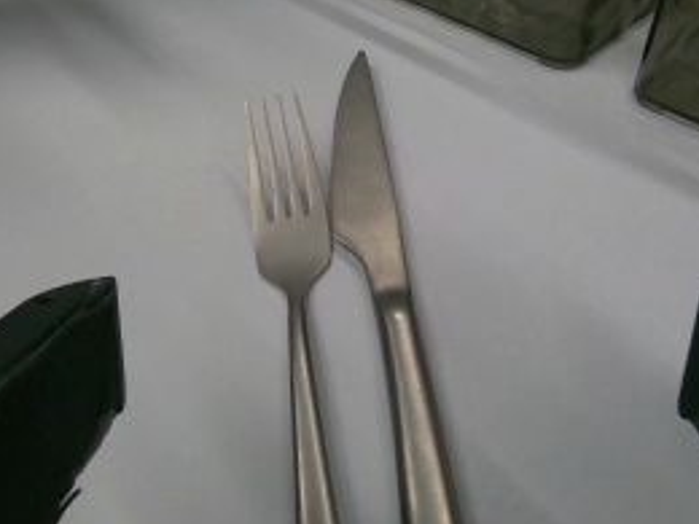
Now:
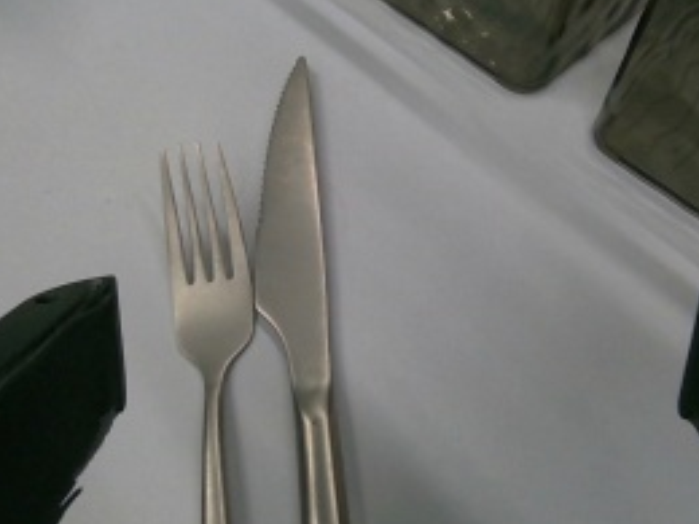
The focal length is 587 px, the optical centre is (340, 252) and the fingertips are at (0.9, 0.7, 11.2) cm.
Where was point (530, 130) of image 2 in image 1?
[576, 95]
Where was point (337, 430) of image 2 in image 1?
[419, 331]
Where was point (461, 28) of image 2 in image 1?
[502, 18]
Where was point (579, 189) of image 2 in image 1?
[628, 135]
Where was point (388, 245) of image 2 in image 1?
[453, 185]
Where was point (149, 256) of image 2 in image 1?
[230, 208]
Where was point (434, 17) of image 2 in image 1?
[476, 15]
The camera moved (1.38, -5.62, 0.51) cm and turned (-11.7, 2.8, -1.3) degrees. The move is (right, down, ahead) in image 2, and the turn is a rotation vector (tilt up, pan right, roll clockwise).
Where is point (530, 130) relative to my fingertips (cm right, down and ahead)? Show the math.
Same point in image 1: (576, 95)
Lens distortion: small
Without the rotation = (576, 95) rotated by (11.7, -2.8, 1.3) degrees = (565, -33)
Parallax in y = -33 − 130 = -163 px
Pixels from centre = -33 − 252 = -285 px
Depth = (focal length × move down − pixels from centre × move ahead) ÷ parallax = (587 × (-5.62) − (-285) × 0.51) ÷ (-163) = (-3298.94 − (-145.35)) ÷ (-163) = -3153.59 ÷ (-163) = 19.3 cm
Right of the camera = (x − centre x) × depth ÷ focal length = (530 − 340) × 19.3 ÷ 587 = 6.2 cm
Down from the camera = (y − centre y) × depth ÷ focal length = (130 − 252) × 19.3 ÷ 587 = -4.0 cm
Offset = (right, down, depth) − fingertips = (6.2, -4.0, 19.3) − (0.9, 0.7, 11.2) = (5.3, -4.7, 8.1) cm
Would the fingertips close on that exact spot? no
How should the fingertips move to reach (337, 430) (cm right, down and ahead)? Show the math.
Same point in image 1: (419, 331)
Lens distortion: small
Without the rotation = (419, 331) rotated by (11.7, -2.8, 1.3) degrees = (389, 212)
Parallax in y = 212 − 430 = -218 px
Pixels from centre = 212 − 252 = -40 px
Depth = (focal length × move down − pixels from centre × move ahead) ÷ parallax = (587 × (-5.62) − (-40) × 0.51) ÷ (-218) = (-3298.94 − (-20.4)) ÷ (-218) = -3278.54 ÷ (-218) = 15.0 cm
Right of the camera = (x − centre x) × depth ÷ focal length = (337 − 340) × 15.0 ÷ 587 = -0.1 cm
Down from the camera = (y − centre y) × depth ÷ focal length = (430 − 252) × 15.0 ÷ 587 = 4.5 cm
Offset = (right, down, depth) − fingertips = (-0.1, 4.5, 15.0) − (0.9, 0.7, 11.2) = (-1.0, 3.8, 3.8) cm
Would the fingertips close on that exact spot? no
